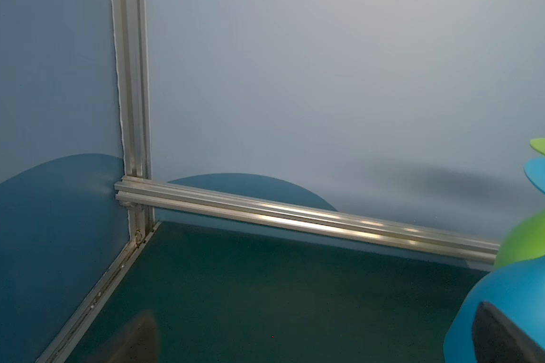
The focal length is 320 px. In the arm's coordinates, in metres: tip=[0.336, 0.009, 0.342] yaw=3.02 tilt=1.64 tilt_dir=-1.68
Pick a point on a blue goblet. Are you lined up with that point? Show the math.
Blue goblet: at (529, 289)
Spot straight below the gripper: below the image
Offset right in the image ≈ 0.161 m
Offset up in the image ≈ 0.093 m
Image right, in the arm's axes = (cos(yaw), sin(yaw)) = (cos(3.02), sin(3.02)) = (-0.993, 0.121)
Image up, in the arm's axes = (-sin(yaw), cos(yaw)) = (-0.121, -0.993)
Move = offset right × image right + offset up × image up = 0.161 × (-0.993, 0.121) + 0.093 × (-0.121, -0.993) = (-0.171, -0.073) m
Goal = tip + move = (0.336, 0.009) + (-0.171, -0.073) = (0.165, -0.064) m
Length of the move = √((-0.171)² + (-0.073)²) = 0.186 m
Lined up (within 0.02 m)? 0.186 ≥ 0.02, so no
